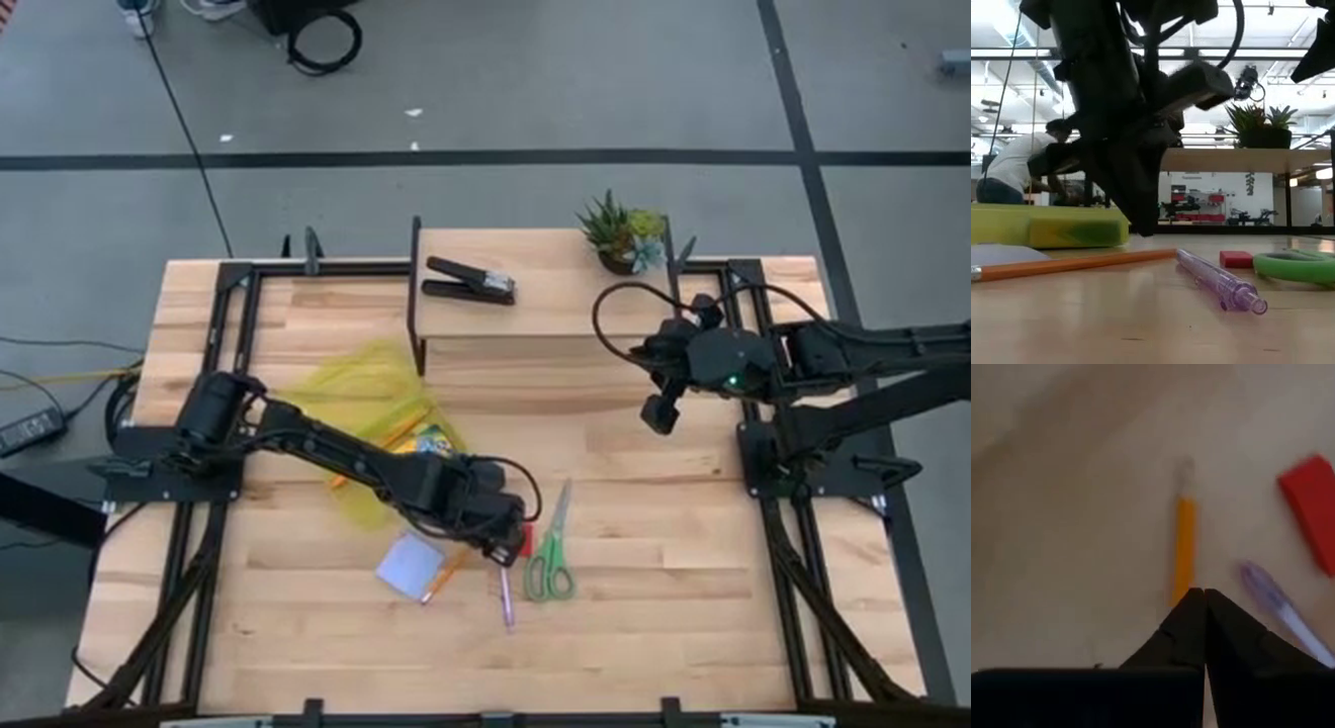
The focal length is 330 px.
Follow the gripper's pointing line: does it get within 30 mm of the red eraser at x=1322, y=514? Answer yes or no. no
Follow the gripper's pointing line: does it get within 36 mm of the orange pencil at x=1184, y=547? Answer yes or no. yes
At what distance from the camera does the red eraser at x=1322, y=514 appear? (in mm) 134 mm
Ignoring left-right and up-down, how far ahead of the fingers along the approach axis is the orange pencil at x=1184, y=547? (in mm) 20 mm
